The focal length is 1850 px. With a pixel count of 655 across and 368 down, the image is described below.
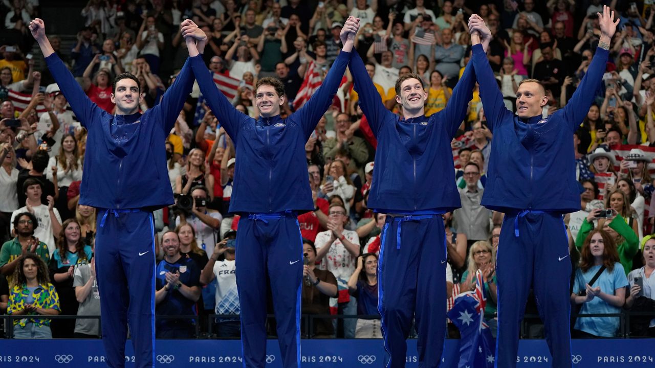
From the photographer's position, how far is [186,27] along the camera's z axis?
1390cm

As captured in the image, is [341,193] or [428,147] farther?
[341,193]

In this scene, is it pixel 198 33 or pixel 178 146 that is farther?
pixel 178 146

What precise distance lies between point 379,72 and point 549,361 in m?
11.1

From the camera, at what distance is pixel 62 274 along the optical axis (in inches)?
743

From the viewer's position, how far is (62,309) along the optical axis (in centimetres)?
1853

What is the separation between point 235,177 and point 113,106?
13.8 m

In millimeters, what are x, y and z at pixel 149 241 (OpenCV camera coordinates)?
(-1284, 414, 13352)

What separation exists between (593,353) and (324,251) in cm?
326

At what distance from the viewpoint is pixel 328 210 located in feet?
67.1

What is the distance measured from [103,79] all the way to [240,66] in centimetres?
214

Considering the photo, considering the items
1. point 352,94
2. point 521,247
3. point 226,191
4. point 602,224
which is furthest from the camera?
point 352,94

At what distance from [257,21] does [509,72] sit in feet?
17.3

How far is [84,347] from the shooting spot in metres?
16.7

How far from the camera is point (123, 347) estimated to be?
13.4 meters

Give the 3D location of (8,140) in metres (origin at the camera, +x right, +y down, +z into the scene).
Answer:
(-4.02, -0.55, 23.39)

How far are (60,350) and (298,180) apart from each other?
166 inches

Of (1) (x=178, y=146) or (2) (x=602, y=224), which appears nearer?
(2) (x=602, y=224)

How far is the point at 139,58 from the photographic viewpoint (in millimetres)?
28344

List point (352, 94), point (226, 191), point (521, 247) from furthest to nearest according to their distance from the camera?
point (352, 94)
point (226, 191)
point (521, 247)

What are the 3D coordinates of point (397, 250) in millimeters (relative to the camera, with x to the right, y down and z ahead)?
(501, 476, 13219)

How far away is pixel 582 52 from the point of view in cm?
2912

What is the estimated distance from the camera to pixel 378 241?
19328 millimetres
